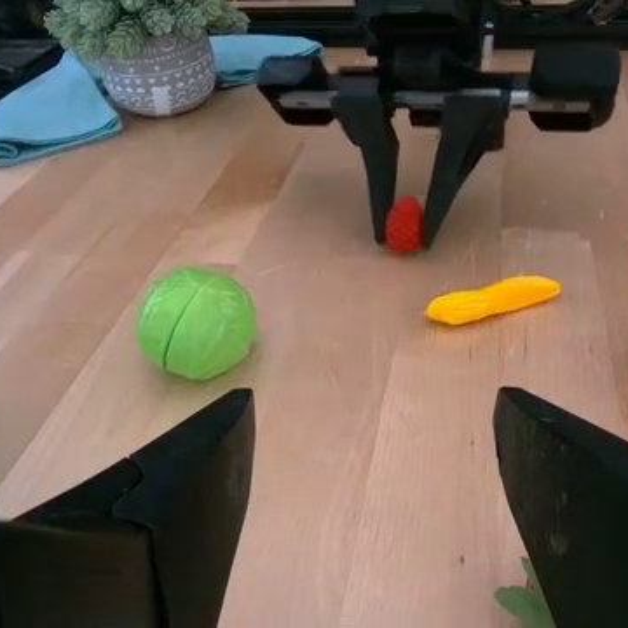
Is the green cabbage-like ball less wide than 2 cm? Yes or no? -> no
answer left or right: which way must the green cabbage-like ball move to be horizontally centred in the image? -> right
